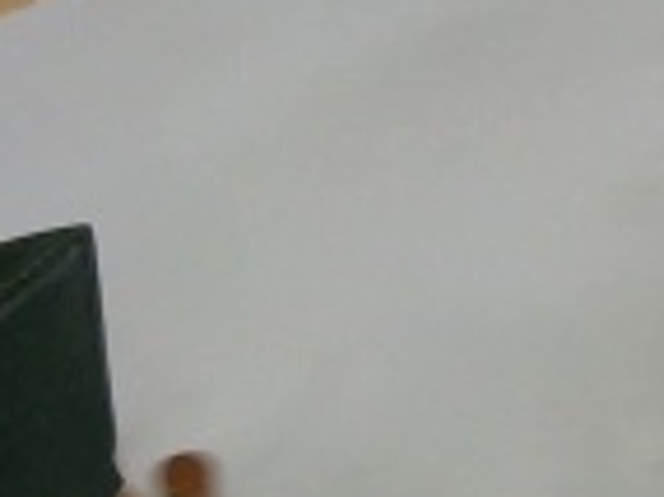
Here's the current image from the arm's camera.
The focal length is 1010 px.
Taking 22 cm as the threshold, is the spot at (x=136, y=243) beyond it from the camera? yes
Looking at this photo, what's the depth of the spot at (x=633, y=123)? approx. 36.9 cm
Estimate, in the real 3D scene, the distance from the spot at (x=633, y=123) to the spot at (x=183, y=392). approx. 19.4 cm
